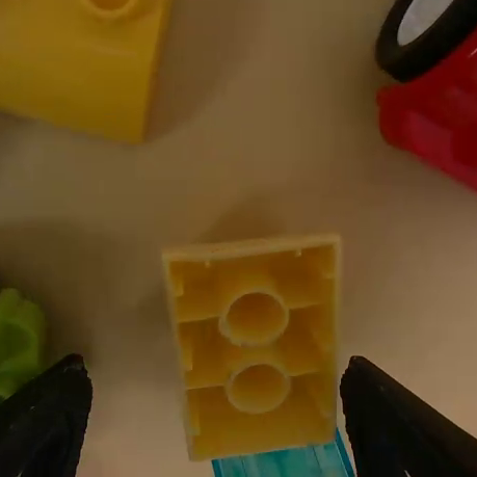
In this wrist-cam shot, is the yellow block at [61, 51] on the left or the right side of the fingers? -> left
Up or down relative to the camera picture to get the arm pointing at the yellow block at [61, 51]? -> up
